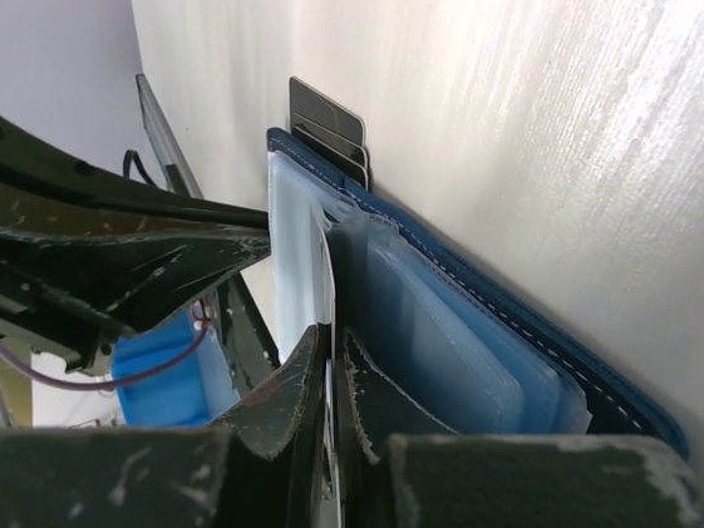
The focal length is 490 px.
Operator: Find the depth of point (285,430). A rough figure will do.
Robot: 7 cm.
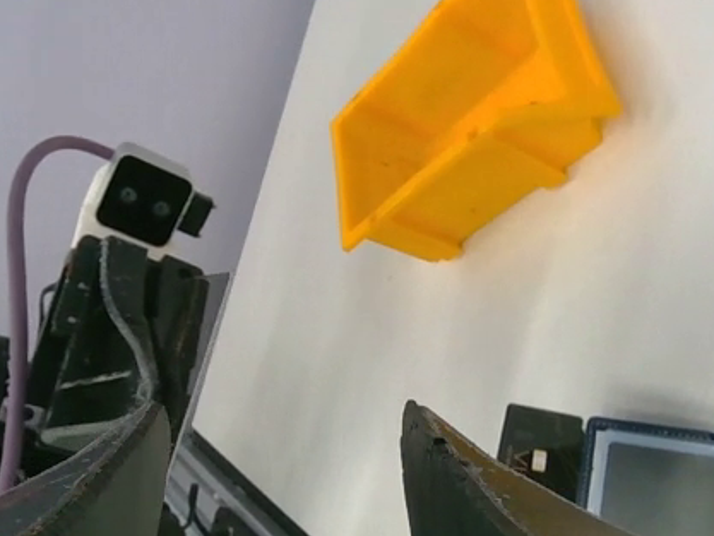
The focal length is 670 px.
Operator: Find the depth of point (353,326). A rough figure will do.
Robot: 56 cm.
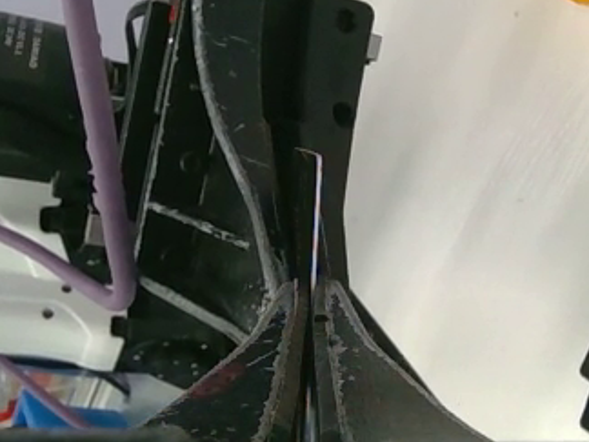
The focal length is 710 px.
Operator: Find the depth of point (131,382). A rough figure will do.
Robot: 83 cm.
